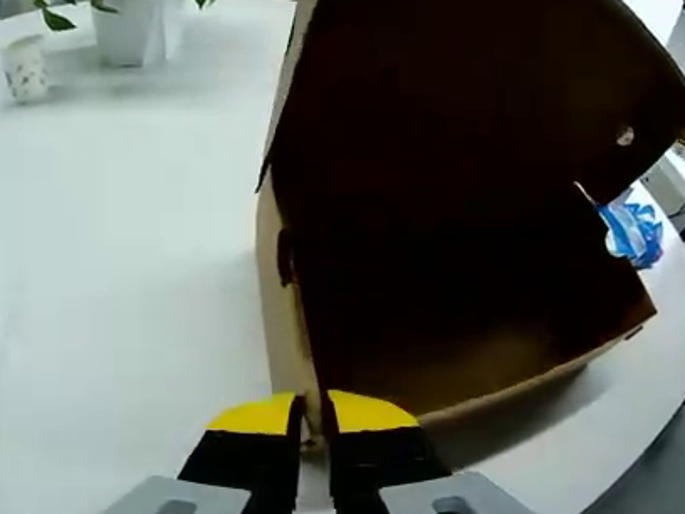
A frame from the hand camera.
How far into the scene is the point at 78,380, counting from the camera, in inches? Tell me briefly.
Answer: About 6.4 inches.
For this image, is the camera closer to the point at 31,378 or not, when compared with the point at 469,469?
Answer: yes
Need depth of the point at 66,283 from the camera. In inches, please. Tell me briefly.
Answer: Somewhere near 7.7 inches.
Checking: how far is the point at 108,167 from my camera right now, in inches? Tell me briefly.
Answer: 10.6 inches, roughly.
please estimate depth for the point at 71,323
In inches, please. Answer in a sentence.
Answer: The camera is 7.1 inches from the point at 71,323.
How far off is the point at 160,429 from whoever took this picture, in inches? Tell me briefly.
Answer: Looks like 6.5 inches.
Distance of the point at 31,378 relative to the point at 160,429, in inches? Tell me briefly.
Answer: Around 3.8 inches, point to point.
